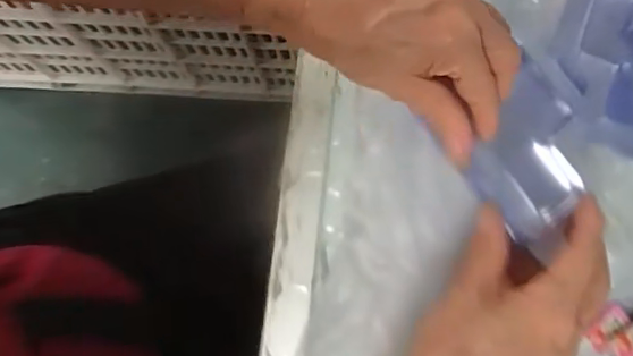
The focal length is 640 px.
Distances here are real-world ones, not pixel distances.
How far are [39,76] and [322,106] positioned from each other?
33.68 inches

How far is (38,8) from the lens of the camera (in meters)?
0.816

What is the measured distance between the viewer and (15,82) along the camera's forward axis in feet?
3.711

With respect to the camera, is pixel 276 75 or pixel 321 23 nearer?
pixel 321 23

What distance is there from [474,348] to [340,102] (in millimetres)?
174

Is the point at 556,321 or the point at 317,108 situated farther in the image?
the point at 317,108

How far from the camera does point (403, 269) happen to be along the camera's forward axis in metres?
0.358

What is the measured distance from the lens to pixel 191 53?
0.942 metres

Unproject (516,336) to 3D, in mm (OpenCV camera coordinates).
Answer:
(89, 69, 281)

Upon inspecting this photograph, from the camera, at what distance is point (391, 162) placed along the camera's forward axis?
0.385 m

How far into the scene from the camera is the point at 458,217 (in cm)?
36.2

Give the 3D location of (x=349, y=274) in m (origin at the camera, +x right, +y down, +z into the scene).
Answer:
(0.020, 0.054, 0.363)

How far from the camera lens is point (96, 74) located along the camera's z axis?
109.1 centimetres

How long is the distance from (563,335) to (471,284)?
4.8 cm

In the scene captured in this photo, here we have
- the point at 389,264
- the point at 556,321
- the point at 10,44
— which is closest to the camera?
the point at 556,321

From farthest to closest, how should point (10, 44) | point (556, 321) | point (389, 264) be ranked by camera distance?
point (10, 44) > point (389, 264) > point (556, 321)

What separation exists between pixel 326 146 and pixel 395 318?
0.109m

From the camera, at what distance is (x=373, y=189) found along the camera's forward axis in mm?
380

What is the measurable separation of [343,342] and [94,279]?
0.511ft

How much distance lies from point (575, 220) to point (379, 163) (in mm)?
120

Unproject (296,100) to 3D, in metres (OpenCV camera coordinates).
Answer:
(-0.011, -0.048, 0.396)

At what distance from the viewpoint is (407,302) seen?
1.159 ft

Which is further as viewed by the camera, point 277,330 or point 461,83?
point 277,330
